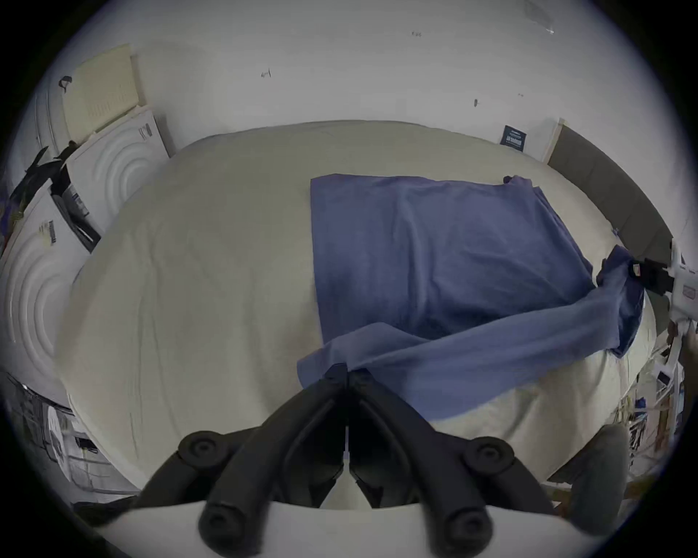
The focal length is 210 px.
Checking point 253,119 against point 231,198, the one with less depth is point 231,198.
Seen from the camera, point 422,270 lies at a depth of 9.3 inches.
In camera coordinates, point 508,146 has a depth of 29.4 inches.
